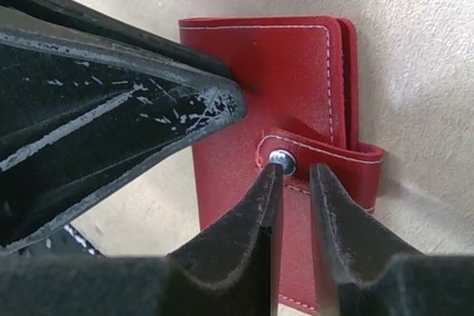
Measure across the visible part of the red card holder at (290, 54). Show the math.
Physical span ≈ 10.4 cm
Opposite edges: (273, 18), (304, 311)
Span in the image = sqrt((304 - 273)^2 + (311 - 18)^2) = 295 px
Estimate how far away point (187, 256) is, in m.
0.078
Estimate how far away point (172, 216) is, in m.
0.252
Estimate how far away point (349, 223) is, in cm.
9.4
